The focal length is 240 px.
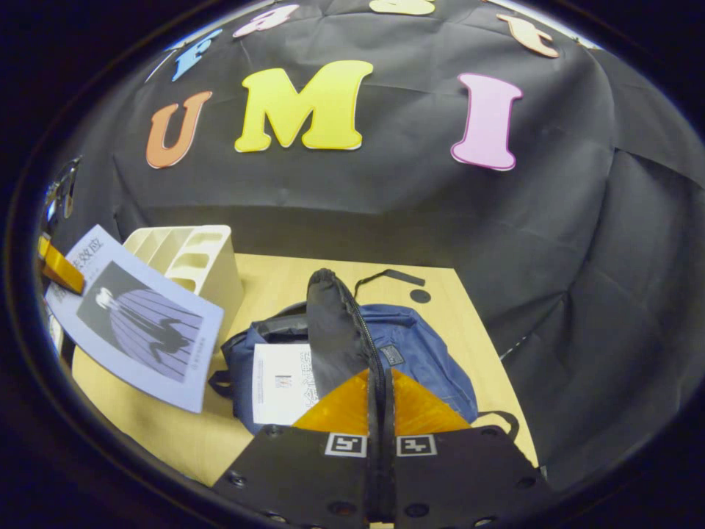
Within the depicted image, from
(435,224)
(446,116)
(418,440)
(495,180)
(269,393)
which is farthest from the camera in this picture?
(435,224)

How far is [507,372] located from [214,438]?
1.067 m

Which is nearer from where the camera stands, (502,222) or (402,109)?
(402,109)

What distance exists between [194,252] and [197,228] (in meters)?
0.086

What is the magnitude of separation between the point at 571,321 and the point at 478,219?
532 mm

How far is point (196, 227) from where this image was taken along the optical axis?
0.483 meters

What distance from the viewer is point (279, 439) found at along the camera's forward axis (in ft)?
0.194

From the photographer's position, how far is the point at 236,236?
716 mm

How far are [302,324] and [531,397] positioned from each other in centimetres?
92.5

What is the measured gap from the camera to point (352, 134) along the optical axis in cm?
50.9

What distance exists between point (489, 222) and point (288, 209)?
54.8 centimetres

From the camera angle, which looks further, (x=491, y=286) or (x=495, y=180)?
(x=491, y=286)

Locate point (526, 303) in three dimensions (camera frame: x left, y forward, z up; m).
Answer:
(-0.605, 0.678, -0.142)

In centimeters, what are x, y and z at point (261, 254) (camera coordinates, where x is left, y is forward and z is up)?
(29.9, 76.0, 4.3)

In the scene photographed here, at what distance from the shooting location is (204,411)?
0.979 feet

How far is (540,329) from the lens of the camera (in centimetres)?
68.0

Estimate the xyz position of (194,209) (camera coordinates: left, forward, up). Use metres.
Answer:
(0.514, 0.640, 0.215)

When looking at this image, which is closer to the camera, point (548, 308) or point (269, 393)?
point (269, 393)

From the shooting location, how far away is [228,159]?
0.579 meters

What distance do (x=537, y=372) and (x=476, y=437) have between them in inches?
37.58

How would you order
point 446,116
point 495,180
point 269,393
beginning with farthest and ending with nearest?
point 495,180 > point 446,116 > point 269,393

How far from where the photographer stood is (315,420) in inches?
3.08

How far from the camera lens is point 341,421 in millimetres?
78
